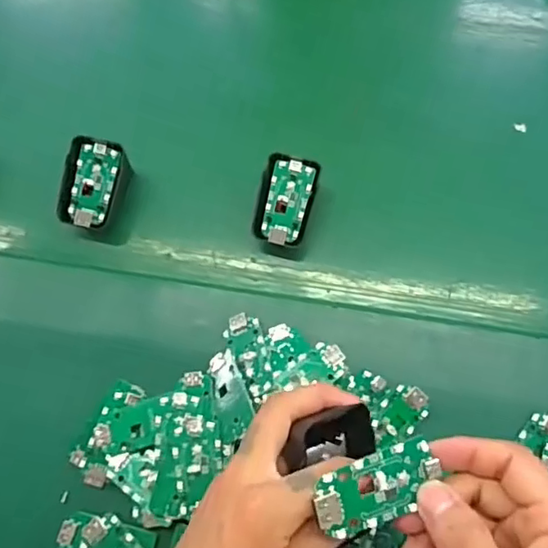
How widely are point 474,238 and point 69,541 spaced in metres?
0.594

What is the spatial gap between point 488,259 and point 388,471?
569mm

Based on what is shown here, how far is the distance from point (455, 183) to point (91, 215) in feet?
1.618

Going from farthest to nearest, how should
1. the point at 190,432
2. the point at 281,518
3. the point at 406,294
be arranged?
the point at 406,294
the point at 190,432
the point at 281,518

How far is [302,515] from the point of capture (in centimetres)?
25.1

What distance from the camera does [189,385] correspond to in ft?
1.359

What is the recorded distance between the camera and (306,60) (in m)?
0.716

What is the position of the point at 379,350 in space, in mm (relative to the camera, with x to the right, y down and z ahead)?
(79, 57, 410)

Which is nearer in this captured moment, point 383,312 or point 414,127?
point 383,312

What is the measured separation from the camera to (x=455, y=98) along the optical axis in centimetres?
71.0

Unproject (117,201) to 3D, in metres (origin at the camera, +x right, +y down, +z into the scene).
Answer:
(-0.124, -0.058, 0.472)

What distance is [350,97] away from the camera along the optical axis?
73.6 cm

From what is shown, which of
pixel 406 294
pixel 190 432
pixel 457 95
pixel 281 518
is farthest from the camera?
pixel 457 95

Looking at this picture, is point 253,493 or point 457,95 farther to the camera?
point 457,95

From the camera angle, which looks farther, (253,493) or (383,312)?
(383,312)

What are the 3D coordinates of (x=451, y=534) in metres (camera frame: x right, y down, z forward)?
(0.079, 0.115, 0.242)

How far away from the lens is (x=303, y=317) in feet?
1.390

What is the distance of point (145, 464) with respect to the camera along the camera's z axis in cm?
40.1

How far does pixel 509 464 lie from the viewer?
0.251m

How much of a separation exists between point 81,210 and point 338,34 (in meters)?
0.400

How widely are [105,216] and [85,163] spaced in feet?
0.146

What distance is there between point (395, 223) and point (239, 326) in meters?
0.409

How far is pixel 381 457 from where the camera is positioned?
0.850ft
